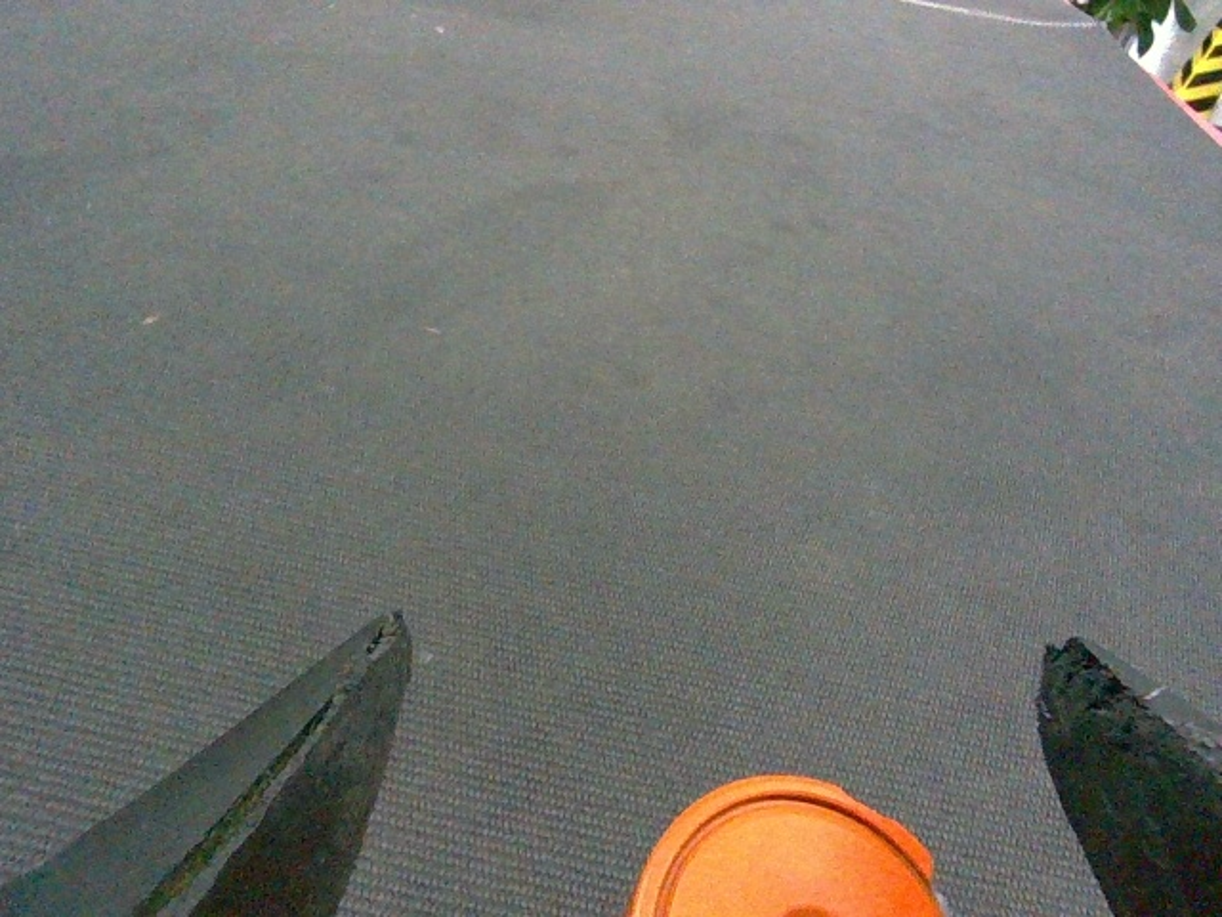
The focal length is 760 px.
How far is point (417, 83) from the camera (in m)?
0.502
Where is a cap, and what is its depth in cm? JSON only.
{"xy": [789, 853], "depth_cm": 9.5}
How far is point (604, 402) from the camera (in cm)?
28.3
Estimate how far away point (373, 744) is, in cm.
9.2
